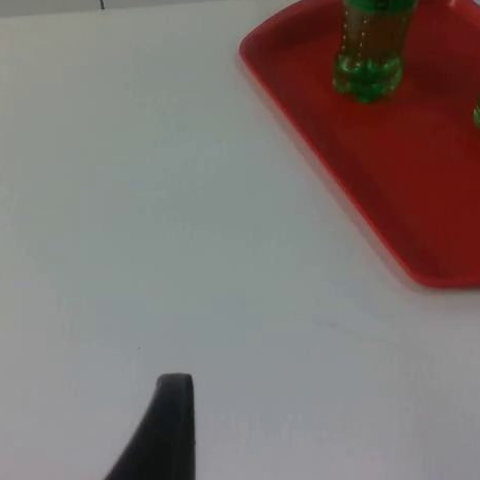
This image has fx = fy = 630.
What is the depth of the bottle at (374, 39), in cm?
53.0
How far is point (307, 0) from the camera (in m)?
0.663
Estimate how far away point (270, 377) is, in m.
0.427
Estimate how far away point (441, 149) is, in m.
0.550
